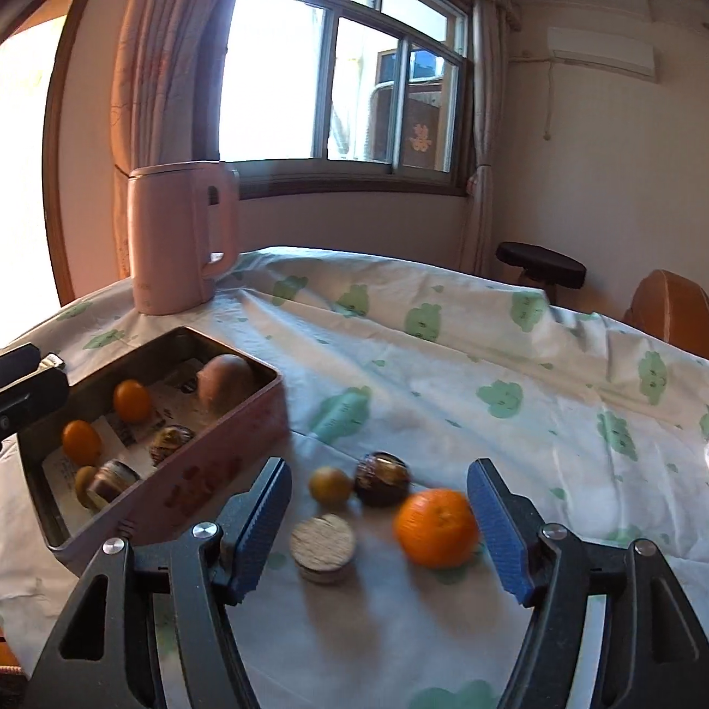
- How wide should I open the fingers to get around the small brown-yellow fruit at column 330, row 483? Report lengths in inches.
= 1.0
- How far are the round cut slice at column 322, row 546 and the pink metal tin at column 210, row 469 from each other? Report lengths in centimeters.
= 8.8
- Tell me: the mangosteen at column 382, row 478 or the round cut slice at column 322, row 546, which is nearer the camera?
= round cut slice
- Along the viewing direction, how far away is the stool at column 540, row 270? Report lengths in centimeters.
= 172.2
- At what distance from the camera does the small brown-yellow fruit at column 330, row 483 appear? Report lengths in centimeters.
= 18.6
